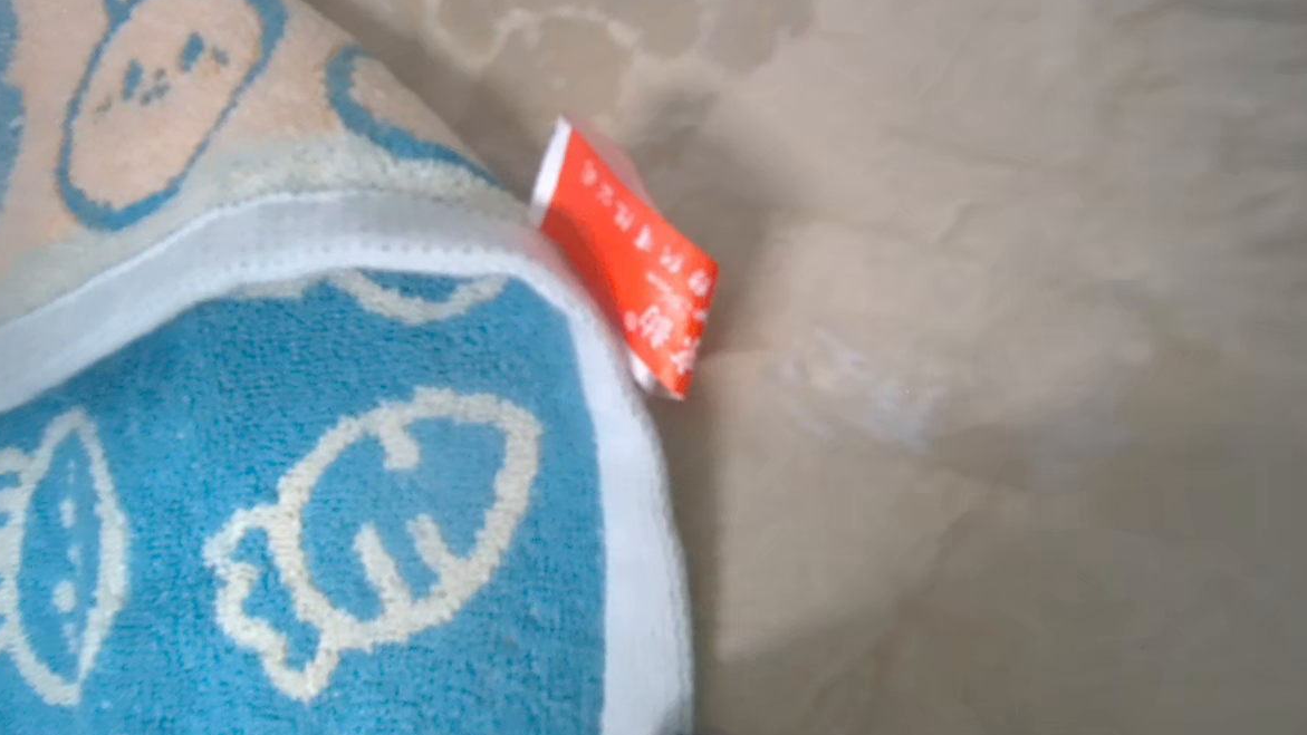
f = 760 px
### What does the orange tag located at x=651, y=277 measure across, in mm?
~13 millimeters

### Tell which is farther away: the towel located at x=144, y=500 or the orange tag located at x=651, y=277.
the towel

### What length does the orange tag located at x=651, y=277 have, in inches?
~1.3 inches

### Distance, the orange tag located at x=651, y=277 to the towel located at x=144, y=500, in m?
~0.102 meters

